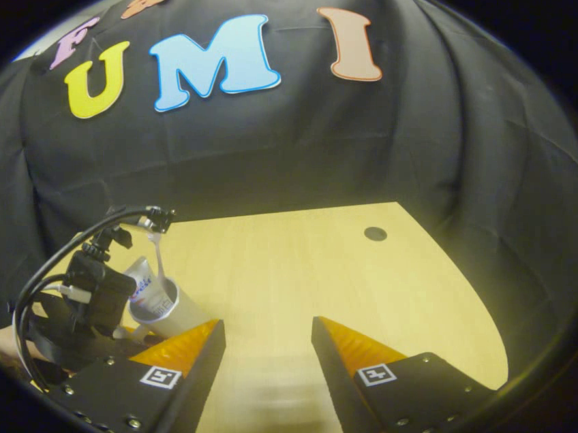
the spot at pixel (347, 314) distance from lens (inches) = 12
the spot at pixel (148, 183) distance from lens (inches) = 23
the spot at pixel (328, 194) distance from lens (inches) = 26
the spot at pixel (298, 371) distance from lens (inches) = 9
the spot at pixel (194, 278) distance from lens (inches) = 15
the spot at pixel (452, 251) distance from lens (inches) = 20
